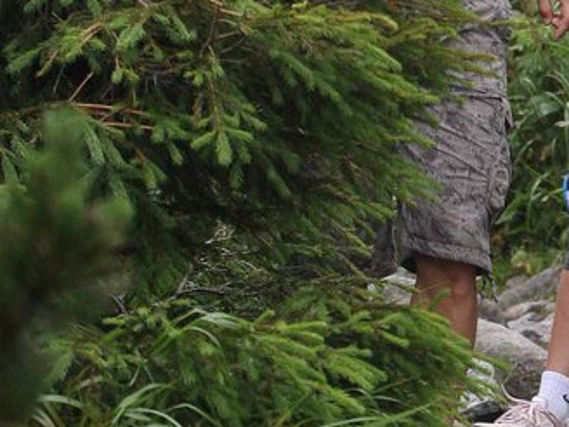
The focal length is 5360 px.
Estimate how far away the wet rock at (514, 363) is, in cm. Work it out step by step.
Edges: (502, 325), (502, 407)
Physical size ≈ 27.9 cm
Size in pixels = 407 - 325 = 82 px
Depth = focal length · physical size / size in pixels = 5360 · 27.9 / 82 = 1823.7 cm
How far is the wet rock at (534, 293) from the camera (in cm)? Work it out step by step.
Edges: (501, 320), (563, 266)
Physical size ≈ 34.9 cm
Size in pixels = √((563 - 501)² + (320 - 266)²) = 82 px
Depth = focal length · physical size / size in pixels = 5360 · 34.9 / 82 = 2281.3 cm
